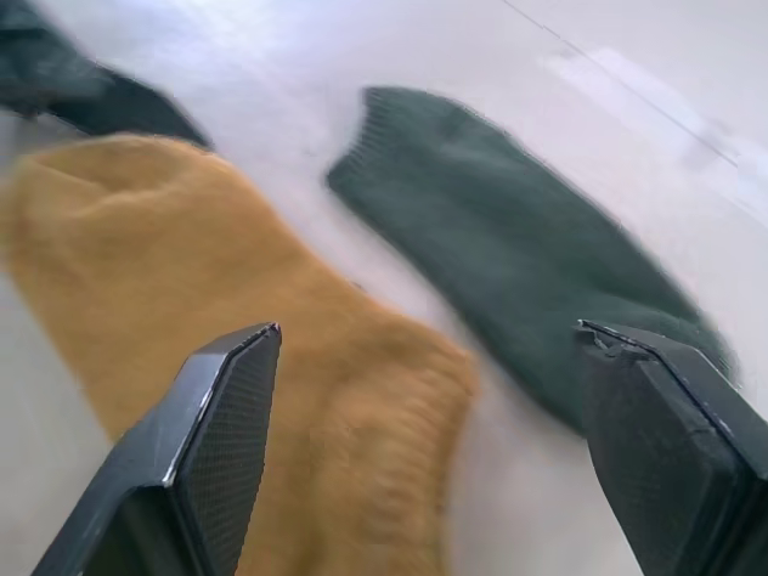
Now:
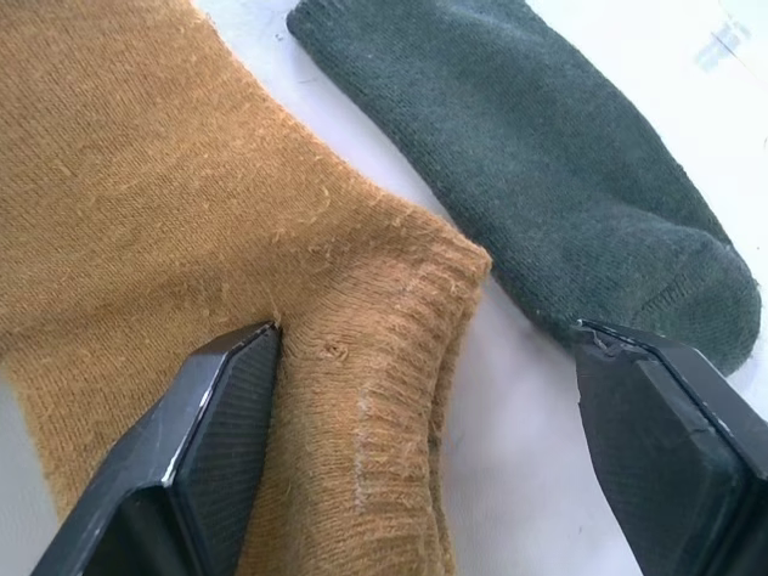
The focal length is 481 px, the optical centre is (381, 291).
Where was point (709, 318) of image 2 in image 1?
hidden
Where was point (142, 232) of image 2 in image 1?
hidden
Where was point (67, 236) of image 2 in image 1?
[167, 360]
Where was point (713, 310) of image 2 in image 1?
hidden
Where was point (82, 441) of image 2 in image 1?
hidden
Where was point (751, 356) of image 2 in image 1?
hidden
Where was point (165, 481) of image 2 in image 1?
on the gripper
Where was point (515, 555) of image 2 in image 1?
out of view
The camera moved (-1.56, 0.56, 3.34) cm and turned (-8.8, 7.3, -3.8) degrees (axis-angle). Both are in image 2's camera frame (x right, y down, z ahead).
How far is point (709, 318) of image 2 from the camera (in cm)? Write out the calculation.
Match in image 1: hidden, so can't triangulate
Estimated depth ~ 11.7 cm
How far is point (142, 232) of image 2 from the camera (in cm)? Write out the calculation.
Match in image 1: hidden, so can't triangulate
Estimated depth ~ 9.6 cm
